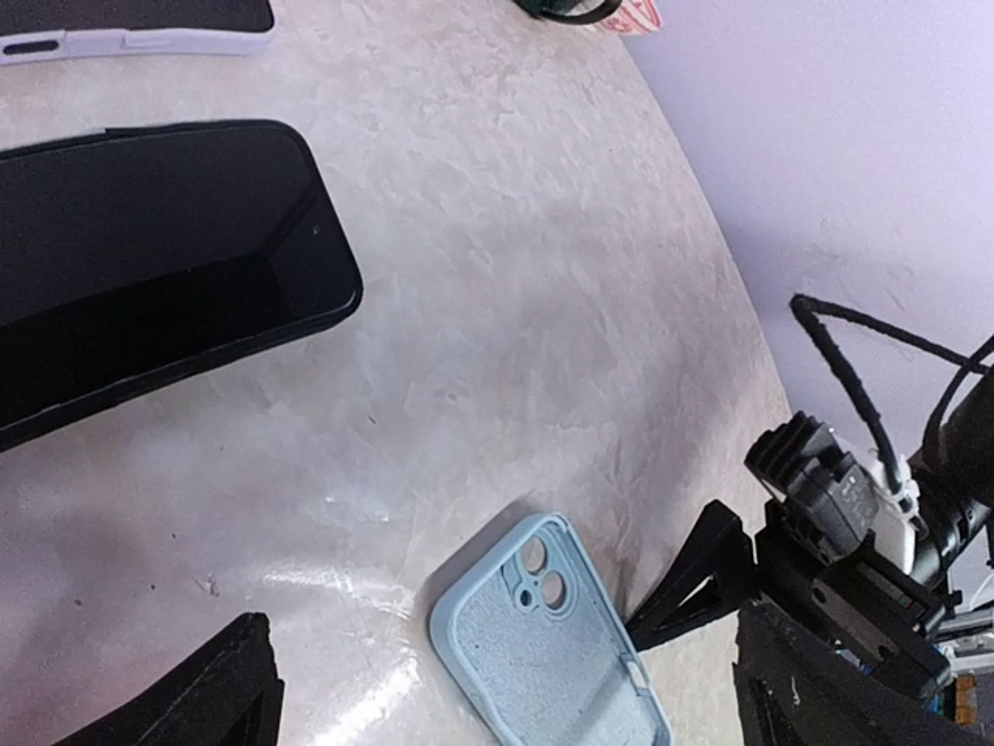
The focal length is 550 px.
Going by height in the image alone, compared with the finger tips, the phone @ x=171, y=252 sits higher.
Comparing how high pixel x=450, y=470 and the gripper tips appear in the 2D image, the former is higher.
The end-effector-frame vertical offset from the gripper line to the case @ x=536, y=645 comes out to 9.4cm down.
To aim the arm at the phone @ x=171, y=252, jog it 8.9cm to the left and 6.0cm up.
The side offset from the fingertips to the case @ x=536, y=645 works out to 1.4cm to the right.
